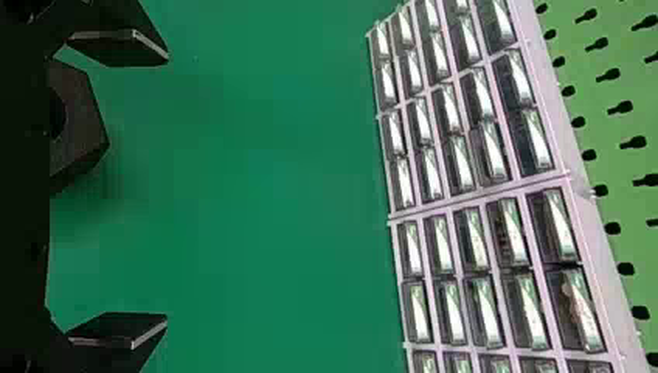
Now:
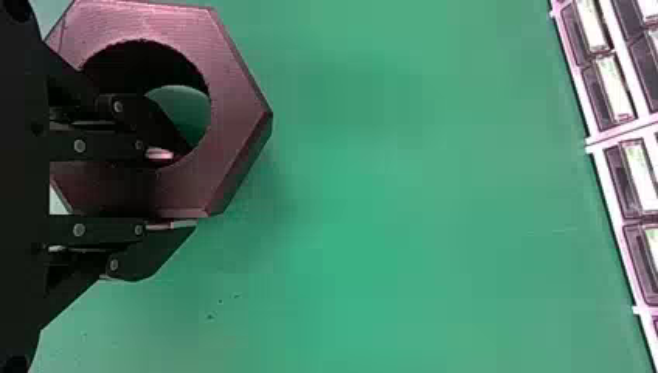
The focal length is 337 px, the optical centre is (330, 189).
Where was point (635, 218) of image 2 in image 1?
[408, 277]
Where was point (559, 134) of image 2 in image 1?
[368, 210]
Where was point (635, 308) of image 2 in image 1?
[404, 343]
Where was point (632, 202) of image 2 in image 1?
[408, 266]
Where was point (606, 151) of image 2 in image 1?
[398, 226]
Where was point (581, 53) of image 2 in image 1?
[390, 152]
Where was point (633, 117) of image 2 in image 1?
[413, 205]
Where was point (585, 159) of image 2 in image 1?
[385, 231]
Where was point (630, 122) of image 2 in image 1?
[411, 207]
